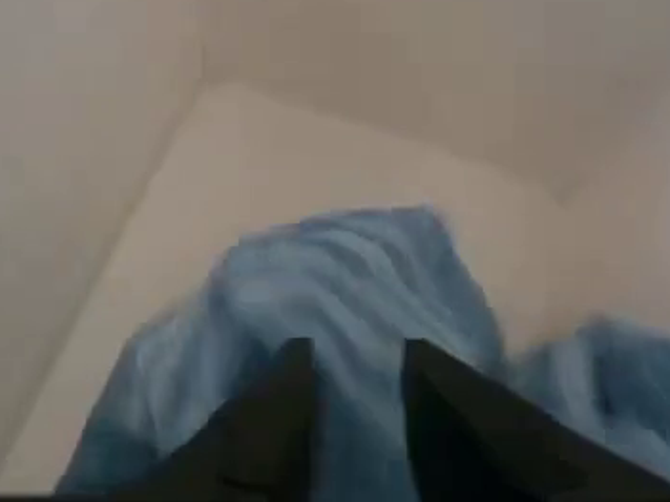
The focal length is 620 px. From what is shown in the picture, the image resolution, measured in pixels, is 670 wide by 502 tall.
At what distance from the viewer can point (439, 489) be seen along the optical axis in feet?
0.280

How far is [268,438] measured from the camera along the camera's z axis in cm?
6.8

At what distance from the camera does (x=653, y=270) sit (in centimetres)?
25.3

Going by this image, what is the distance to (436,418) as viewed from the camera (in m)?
0.086

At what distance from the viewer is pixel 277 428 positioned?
0.071m

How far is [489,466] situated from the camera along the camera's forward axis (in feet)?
0.226

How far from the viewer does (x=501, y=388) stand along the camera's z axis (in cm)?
8.4

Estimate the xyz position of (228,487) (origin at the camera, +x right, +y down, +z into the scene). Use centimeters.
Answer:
(-1.0, 2.3, 5.8)

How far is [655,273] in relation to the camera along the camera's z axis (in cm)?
25.1

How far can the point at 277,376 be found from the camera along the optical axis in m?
0.087
